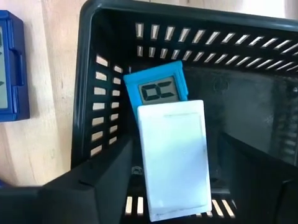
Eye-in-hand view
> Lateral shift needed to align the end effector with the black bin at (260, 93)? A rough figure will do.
Right 6 cm
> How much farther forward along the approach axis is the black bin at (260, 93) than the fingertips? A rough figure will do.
4 cm
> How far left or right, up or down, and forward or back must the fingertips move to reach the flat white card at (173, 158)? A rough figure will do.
Left 0 cm, down 0 cm, back 1 cm
